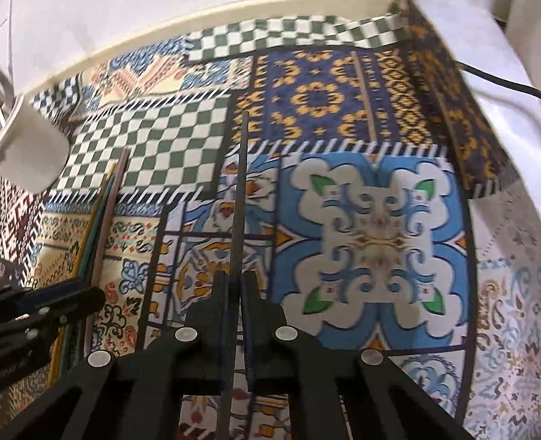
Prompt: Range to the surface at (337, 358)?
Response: 6.9 centimeters.

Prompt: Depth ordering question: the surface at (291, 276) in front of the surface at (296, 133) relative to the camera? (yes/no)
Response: Yes.

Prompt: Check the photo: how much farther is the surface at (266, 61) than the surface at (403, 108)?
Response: 4.3 centimeters.

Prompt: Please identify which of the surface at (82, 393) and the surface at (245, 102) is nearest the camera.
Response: The surface at (82, 393).

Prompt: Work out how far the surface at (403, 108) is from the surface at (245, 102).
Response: 13.4 centimeters.

